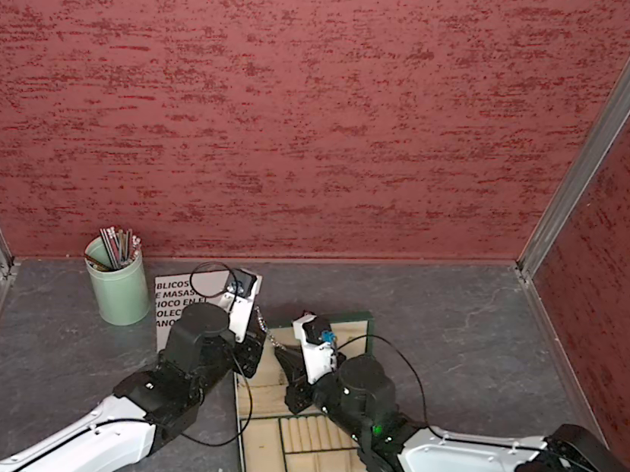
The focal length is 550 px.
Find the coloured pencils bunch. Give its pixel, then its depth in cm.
(119, 247), 106.3 cm
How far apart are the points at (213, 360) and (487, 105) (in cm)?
71.7
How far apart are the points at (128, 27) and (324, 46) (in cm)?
31.4
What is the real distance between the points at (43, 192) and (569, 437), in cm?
101.2
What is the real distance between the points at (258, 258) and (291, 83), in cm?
42.8
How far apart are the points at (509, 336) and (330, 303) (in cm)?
36.2
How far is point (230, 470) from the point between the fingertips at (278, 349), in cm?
22.7
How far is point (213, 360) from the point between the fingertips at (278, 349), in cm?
26.0
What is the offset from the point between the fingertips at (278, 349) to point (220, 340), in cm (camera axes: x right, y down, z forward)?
-8.2, -2.8, -26.3
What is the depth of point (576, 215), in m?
1.11
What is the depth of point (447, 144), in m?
1.04
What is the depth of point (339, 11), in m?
0.85
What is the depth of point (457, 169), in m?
1.08
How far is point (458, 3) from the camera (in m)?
0.84
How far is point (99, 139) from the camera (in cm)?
103.3
